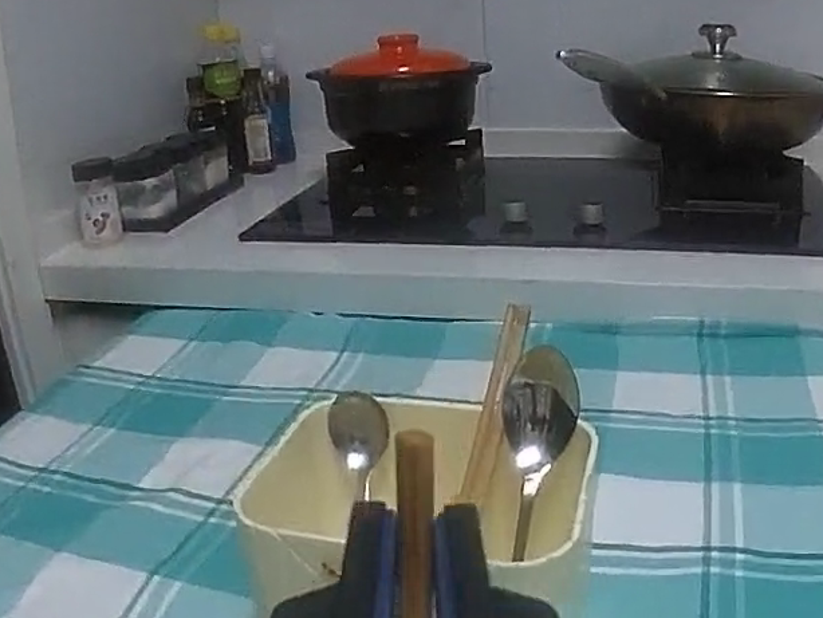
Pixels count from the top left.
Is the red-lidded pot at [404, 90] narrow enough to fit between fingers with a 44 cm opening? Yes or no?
yes
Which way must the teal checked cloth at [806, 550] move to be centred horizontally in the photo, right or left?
left
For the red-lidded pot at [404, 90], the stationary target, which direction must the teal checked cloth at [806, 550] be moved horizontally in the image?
left
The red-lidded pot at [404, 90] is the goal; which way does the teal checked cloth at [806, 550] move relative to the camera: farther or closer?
farther
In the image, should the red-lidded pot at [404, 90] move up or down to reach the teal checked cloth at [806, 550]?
down
